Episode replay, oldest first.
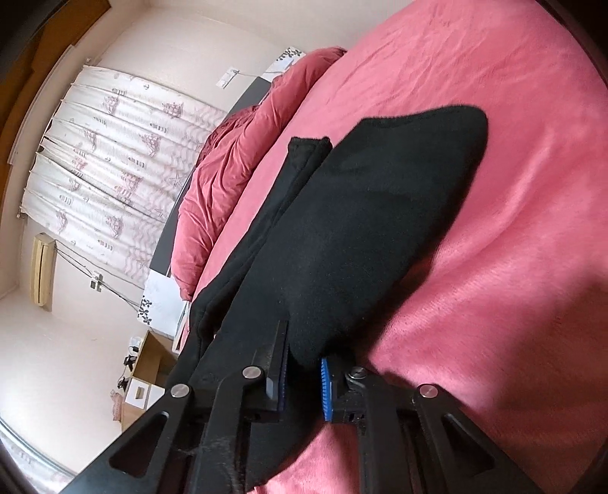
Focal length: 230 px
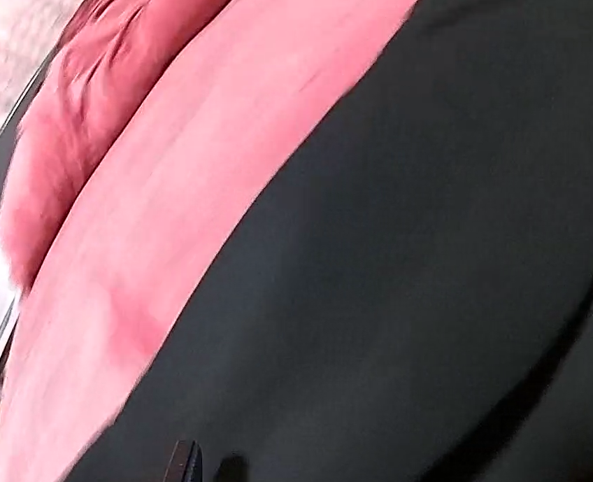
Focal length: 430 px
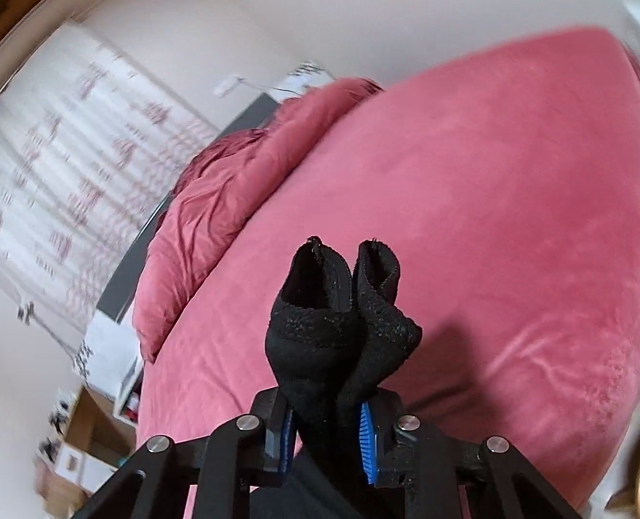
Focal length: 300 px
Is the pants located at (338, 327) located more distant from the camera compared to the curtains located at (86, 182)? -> No.
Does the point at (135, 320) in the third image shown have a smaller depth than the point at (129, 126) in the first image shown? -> Yes.
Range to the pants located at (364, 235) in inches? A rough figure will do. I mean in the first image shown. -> 5 in.
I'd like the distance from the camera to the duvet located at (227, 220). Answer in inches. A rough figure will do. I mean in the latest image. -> 45 in.
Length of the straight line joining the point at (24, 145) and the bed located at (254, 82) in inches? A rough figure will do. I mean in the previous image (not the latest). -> 39 in.
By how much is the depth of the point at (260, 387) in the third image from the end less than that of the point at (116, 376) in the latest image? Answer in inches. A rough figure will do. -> 60 in.
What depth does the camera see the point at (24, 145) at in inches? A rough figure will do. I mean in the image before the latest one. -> 40 in.
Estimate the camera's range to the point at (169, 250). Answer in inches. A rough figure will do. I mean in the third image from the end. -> 65 in.
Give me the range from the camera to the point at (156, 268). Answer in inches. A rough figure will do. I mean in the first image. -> 65 in.
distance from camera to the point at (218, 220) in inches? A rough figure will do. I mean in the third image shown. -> 45 in.
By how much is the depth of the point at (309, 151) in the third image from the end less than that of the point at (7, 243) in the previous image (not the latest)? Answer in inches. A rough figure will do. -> 30 in.
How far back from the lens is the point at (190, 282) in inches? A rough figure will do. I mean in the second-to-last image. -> 10 in.
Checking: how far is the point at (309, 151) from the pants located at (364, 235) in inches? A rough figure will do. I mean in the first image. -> 6 in.
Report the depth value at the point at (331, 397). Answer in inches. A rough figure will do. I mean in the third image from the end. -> 3 in.
